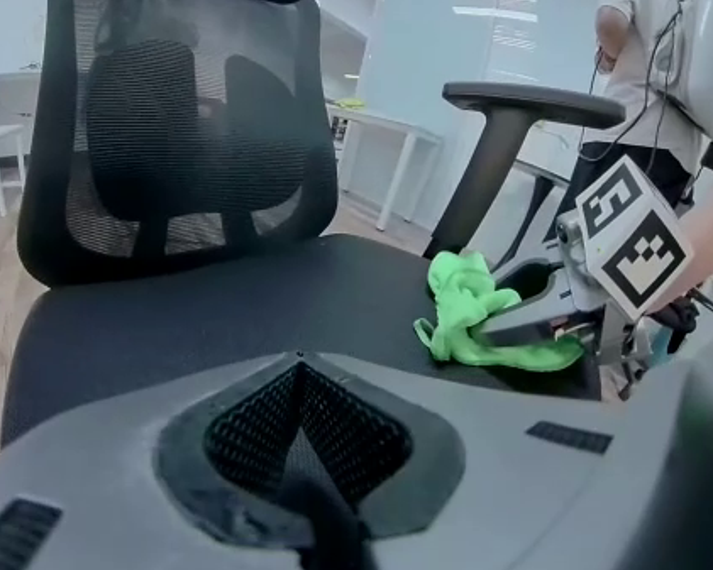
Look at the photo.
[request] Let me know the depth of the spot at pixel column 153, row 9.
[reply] about 14.3 cm
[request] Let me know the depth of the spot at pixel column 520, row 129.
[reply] about 29.6 cm
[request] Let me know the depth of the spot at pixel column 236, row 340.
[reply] about 20.5 cm
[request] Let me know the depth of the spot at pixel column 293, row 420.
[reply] about 10.8 cm
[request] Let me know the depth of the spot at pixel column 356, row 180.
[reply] about 247.2 cm
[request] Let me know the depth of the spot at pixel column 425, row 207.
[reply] about 220.6 cm
